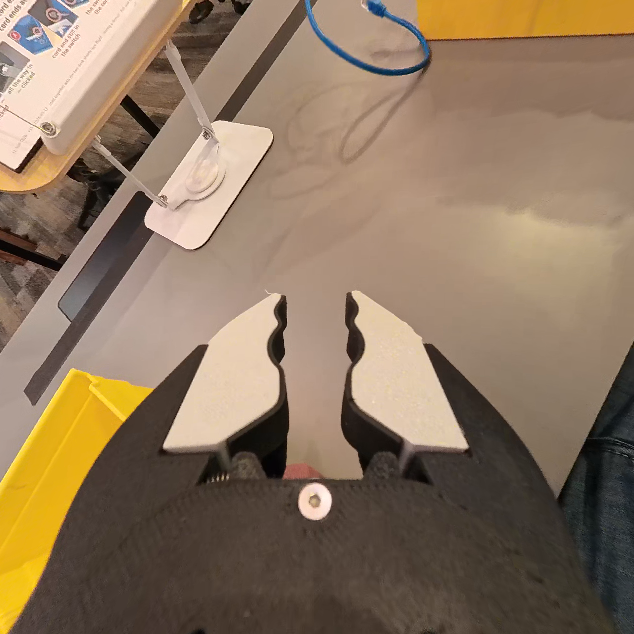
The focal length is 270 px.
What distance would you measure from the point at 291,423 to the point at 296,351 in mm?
73

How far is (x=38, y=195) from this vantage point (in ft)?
7.697

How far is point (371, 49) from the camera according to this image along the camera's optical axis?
15.47 inches

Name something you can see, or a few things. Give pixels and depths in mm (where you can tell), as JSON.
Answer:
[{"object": "yellow bin", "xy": [48, 446], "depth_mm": 248}, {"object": "instruction board", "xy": [51, 65], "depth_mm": 251}, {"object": "blue cord", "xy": [378, 70]}]

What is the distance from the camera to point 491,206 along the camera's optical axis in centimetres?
26.3

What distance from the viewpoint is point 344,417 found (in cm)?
7.6

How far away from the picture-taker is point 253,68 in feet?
1.603

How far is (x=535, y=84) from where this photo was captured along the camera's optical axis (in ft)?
0.939

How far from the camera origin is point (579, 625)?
39 mm

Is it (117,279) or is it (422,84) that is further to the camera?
(117,279)

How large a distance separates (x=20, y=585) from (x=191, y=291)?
325mm

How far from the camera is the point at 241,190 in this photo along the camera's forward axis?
0.399 metres

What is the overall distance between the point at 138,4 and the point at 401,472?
0.435 meters

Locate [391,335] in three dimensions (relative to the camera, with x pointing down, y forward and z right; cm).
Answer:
(0.7, 9.6, 2.7)

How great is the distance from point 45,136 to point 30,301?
7.720 feet

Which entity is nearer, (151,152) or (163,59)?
(151,152)

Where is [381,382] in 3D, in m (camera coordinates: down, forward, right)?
(0.019, 0.078, 0.019)

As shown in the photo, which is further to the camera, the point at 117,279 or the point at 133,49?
the point at 117,279
